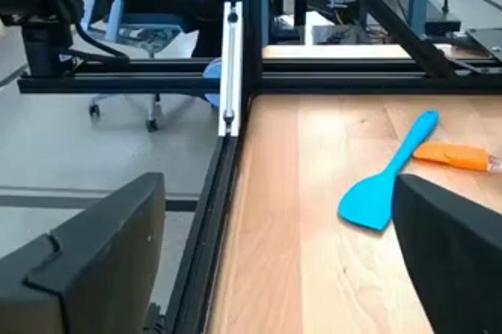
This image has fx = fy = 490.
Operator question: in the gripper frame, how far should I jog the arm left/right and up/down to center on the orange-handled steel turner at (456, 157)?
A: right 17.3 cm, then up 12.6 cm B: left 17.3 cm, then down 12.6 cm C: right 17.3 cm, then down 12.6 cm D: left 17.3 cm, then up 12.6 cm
C: right 17.3 cm, then down 12.6 cm
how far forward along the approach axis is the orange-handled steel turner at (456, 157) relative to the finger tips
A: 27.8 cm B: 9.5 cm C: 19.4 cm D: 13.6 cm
A: 27.8 cm
